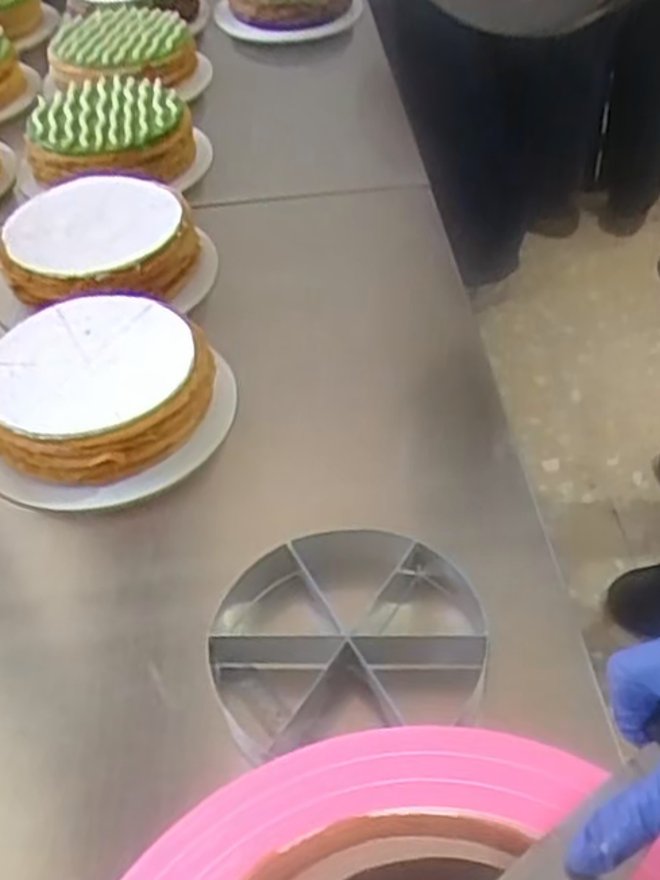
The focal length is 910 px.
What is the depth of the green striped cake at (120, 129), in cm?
99.7
